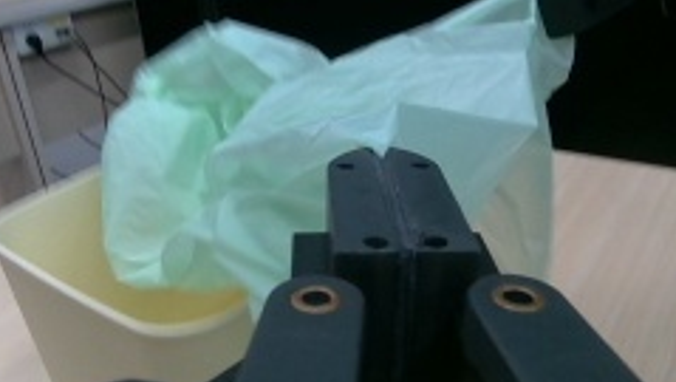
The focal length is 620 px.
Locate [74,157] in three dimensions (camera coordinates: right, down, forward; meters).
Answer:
(-0.985, -0.129, 2.270)

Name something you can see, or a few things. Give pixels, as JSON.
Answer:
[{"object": "film", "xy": [352, 120]}]

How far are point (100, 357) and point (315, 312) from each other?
0.666ft

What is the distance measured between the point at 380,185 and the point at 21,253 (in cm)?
25.0

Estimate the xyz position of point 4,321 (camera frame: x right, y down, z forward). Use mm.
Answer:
(-249, 97, 457)

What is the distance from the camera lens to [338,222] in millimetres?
88

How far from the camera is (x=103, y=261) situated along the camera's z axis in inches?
12.94

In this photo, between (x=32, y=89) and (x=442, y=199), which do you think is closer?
(x=442, y=199)

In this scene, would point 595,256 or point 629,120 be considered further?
point 629,120

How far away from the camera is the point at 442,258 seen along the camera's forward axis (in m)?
0.080

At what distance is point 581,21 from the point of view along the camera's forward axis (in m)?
0.261

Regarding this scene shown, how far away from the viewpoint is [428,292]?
0.081 m

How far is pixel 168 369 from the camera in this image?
21.3 centimetres

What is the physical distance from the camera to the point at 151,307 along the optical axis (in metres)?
0.356

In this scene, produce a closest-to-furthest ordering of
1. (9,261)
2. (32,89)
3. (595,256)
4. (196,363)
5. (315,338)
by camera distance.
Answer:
1. (315,338)
2. (196,363)
3. (9,261)
4. (595,256)
5. (32,89)

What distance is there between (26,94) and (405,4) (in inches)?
42.01

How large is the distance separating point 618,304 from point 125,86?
1.762m

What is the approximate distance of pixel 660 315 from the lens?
0.403m
